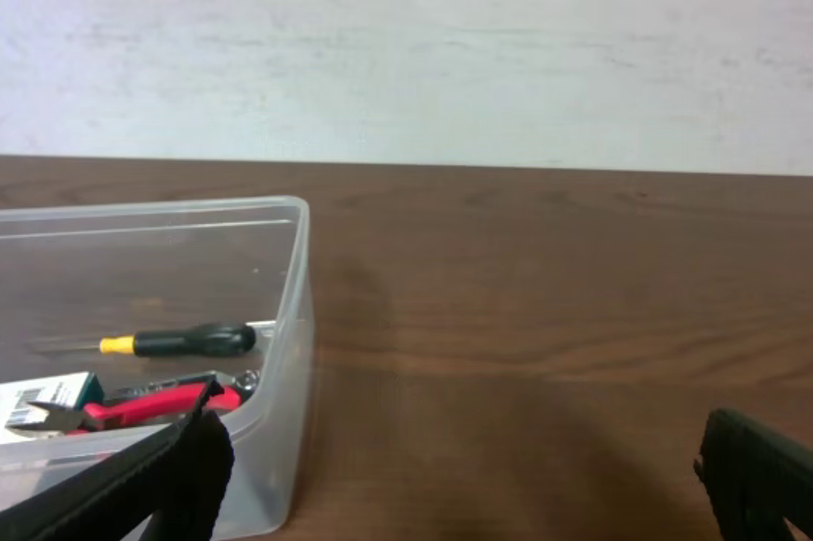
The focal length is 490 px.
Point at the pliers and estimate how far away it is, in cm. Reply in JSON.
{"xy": [69, 422], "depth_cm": 24.6}
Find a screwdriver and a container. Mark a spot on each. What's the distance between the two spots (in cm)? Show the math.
Screwdriver: at (211, 340), depth ≈ 32.7 cm
Container: at (96, 272), depth ≈ 32.1 cm
Offset in the image plane ≈ 8.7 cm
Depth offset = 32.7 - 32.1 = 0.6 cm
Total distance = sqrt(offset in the image plane^2 + depth offset^2) = sqrt(8.7^2 + 0.6^2) = 8.7 cm
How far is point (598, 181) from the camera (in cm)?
58.3
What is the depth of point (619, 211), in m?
0.522
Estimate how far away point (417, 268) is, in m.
0.429
